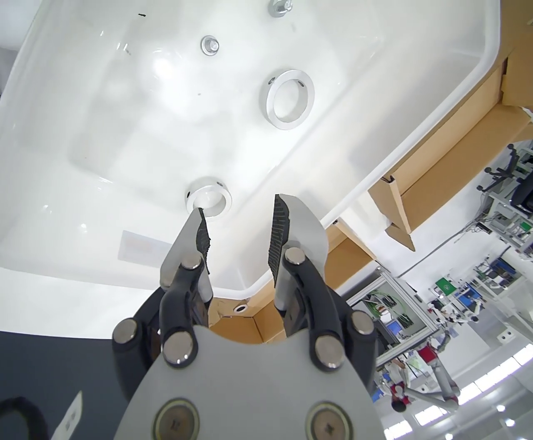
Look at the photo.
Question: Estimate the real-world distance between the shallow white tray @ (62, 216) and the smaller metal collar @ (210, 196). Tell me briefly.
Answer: Approximately 0.140 m.

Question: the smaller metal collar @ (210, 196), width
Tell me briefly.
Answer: About 0.048 m.

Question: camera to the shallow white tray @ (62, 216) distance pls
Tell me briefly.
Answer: 0.186 m, roughly.

